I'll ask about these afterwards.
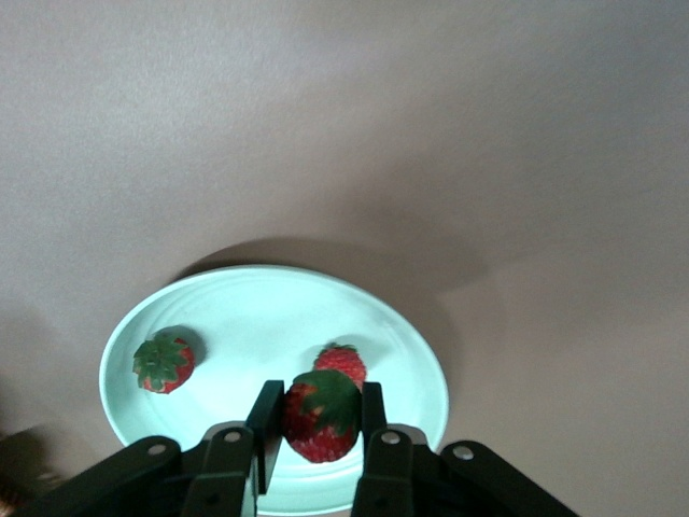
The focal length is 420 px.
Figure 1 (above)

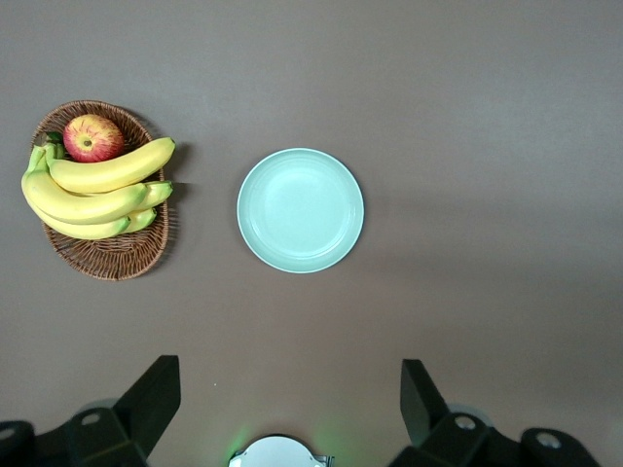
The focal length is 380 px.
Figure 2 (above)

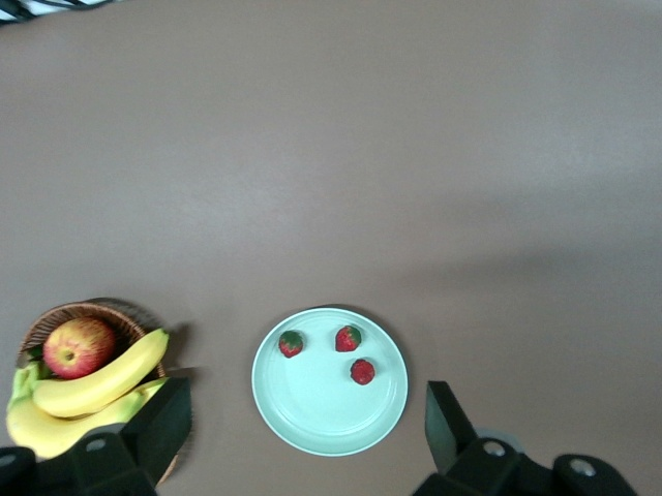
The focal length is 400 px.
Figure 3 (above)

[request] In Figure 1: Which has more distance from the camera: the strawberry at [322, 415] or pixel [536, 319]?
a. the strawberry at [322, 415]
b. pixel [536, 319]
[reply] b. pixel [536, 319]
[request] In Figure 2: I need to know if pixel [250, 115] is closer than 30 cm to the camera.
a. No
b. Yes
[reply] a. No
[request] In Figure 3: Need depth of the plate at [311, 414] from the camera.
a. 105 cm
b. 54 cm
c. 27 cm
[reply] b. 54 cm
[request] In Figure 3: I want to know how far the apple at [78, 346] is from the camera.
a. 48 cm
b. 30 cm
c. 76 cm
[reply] a. 48 cm
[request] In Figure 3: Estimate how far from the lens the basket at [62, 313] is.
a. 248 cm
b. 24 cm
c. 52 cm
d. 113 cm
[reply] c. 52 cm
